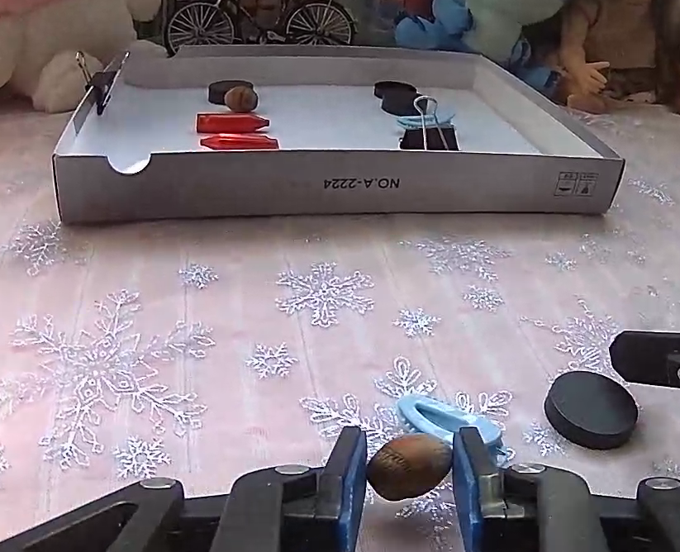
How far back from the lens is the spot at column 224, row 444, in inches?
7.3 inches or so.
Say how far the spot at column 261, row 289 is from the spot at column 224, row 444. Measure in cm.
About 8.2 centimetres.
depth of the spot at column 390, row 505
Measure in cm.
Looks like 16.8 centimetres.
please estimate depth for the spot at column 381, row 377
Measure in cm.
Approximately 21.5 centimetres.
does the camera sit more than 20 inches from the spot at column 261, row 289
nope
